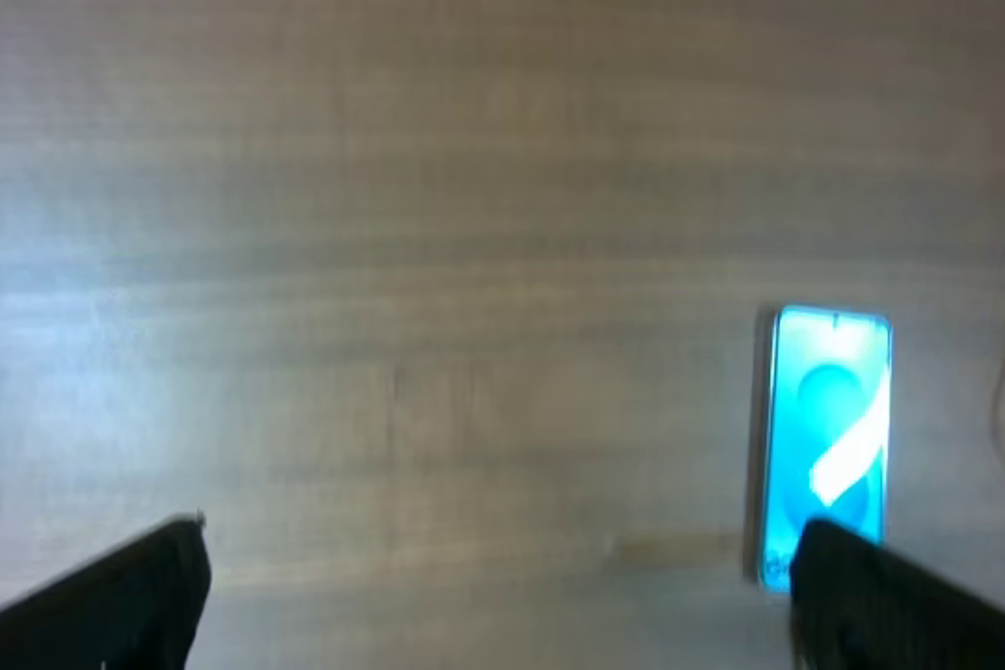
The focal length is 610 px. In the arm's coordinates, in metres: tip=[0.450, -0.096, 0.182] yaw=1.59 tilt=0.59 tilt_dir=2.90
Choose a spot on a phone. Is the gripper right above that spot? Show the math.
Phone: at (829, 345)
Where the gripper would land: (431, 453)
Error right in the image ≈ 0.208 m
Error up in the image ≈ 0.057 m
Image right, in the arm's axes = (cos(yaw), sin(yaw)) = (cos(1.59), sin(1.59)) = (-0.019, 1.000)
Image up, in the arm's axes = (-sin(yaw), cos(yaw)) = (-1.000, -0.019)
Move = error right × image right + error up × image up = 0.208 × (-0.019, 1.000) + 0.057 × (-1.000, -0.019) = (-0.061, 0.207) m
Goal = tip + move = (0.450, -0.096) + (-0.061, 0.207) = (0.389, 0.111) m
Length of the move = √((-0.061)² + 0.207²) = 0.216 m
Lined up (within 0.02 m)? 0.216 ≥ 0.02, so no
